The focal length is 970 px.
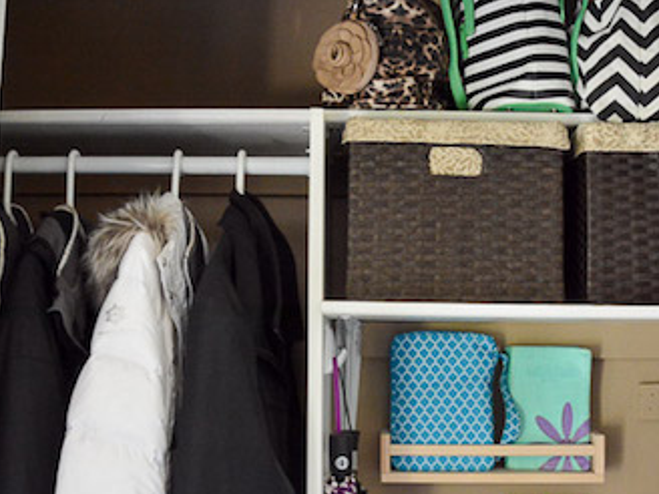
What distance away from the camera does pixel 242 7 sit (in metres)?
2.15

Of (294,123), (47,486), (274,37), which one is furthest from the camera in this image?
(274,37)

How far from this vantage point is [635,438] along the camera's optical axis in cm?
206

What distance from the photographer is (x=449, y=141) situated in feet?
5.64

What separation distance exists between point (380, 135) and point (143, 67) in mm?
692

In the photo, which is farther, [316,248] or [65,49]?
[65,49]

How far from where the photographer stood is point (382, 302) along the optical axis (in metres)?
1.70

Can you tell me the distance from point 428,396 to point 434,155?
515 mm

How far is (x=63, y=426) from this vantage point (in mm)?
1553

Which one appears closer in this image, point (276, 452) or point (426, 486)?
point (276, 452)

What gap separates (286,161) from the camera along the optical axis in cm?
182

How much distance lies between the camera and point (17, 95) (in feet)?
7.09

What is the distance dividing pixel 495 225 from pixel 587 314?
0.22 metres

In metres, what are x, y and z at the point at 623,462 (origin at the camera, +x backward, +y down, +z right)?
(-2.06, 0.46, 0.63)

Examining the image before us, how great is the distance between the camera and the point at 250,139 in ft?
6.29

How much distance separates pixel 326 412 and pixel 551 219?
0.53m

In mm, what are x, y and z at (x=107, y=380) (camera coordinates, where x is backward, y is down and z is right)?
(-1476, 203, -337)

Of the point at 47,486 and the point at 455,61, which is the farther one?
the point at 455,61

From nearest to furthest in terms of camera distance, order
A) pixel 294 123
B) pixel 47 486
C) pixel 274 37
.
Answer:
pixel 47 486
pixel 294 123
pixel 274 37

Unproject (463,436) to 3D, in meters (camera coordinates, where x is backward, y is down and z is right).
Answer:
(-1.92, 0.38, 0.27)

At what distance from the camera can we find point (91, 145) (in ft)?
6.58

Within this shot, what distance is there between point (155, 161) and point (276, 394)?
1.60 ft

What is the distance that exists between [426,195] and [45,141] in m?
0.79
